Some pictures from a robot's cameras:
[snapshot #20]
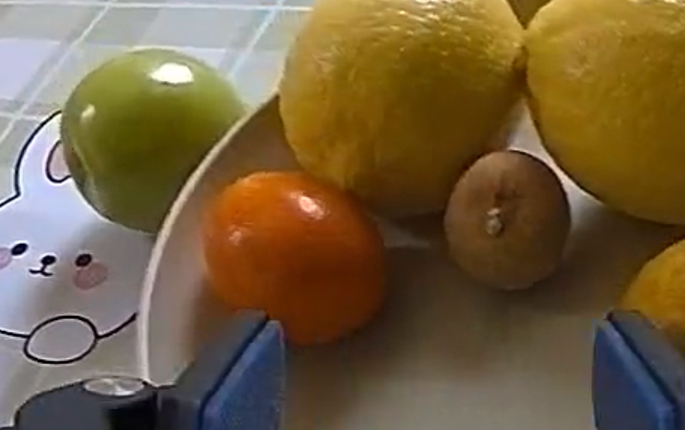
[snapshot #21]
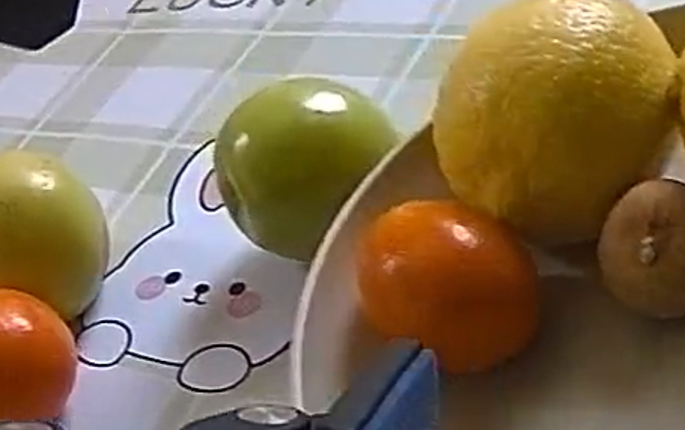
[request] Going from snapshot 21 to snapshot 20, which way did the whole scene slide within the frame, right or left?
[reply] left
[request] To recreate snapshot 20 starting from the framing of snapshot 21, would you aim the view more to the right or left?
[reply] right
